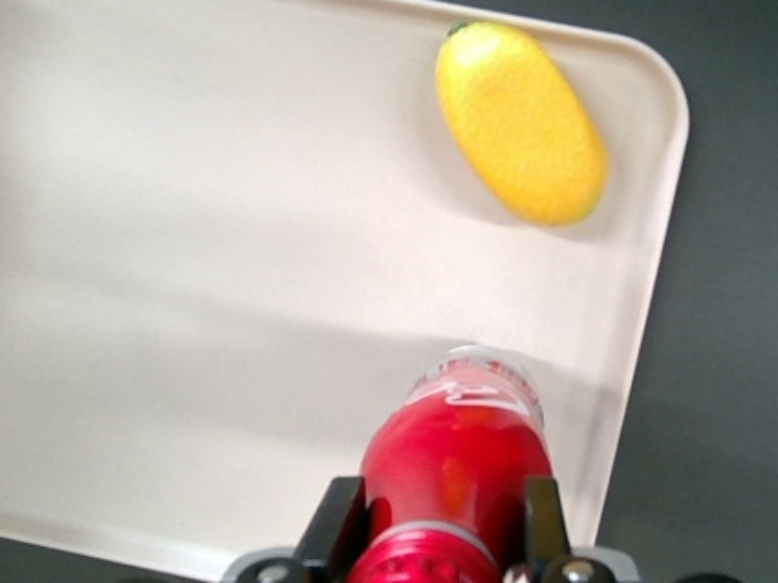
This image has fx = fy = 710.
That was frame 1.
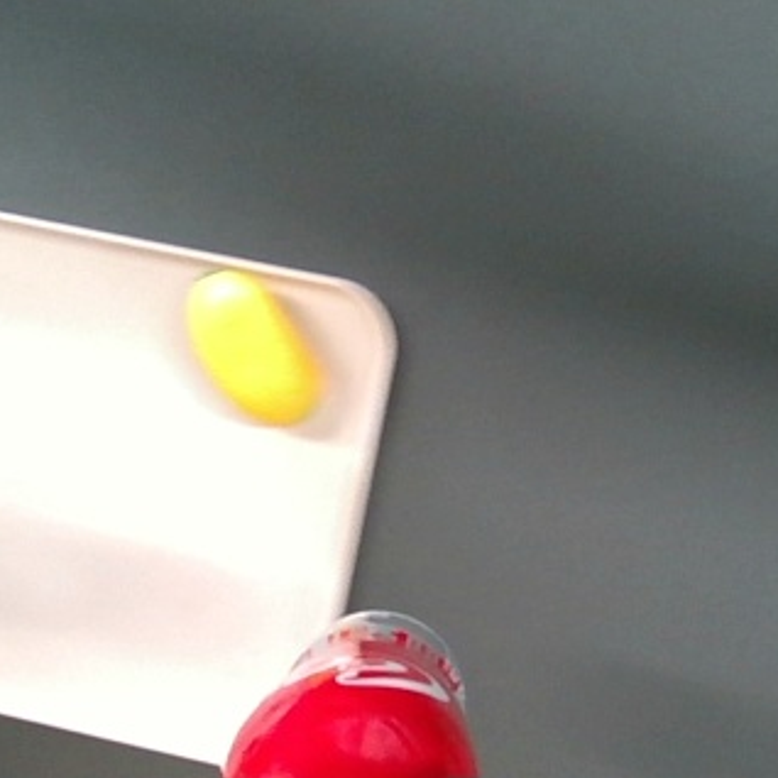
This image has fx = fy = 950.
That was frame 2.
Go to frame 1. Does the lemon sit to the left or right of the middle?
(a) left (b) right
(b)
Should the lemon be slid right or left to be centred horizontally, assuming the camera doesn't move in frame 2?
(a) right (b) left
(a)
